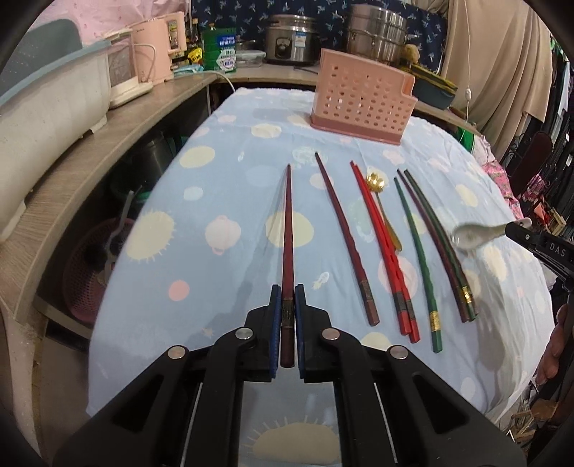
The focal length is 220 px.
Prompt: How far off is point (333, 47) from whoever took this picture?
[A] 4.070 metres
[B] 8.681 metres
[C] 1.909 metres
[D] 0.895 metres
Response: [D] 0.895 metres

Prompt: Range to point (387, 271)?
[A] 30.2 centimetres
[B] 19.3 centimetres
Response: [B] 19.3 centimetres

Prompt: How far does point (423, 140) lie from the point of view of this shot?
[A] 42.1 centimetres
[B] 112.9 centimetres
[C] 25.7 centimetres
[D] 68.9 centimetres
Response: [A] 42.1 centimetres

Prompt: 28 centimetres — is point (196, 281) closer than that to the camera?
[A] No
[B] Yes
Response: [B] Yes

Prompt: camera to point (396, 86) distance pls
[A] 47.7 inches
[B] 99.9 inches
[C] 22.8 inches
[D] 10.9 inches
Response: [D] 10.9 inches

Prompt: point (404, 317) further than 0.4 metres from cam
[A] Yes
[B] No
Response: [B] No

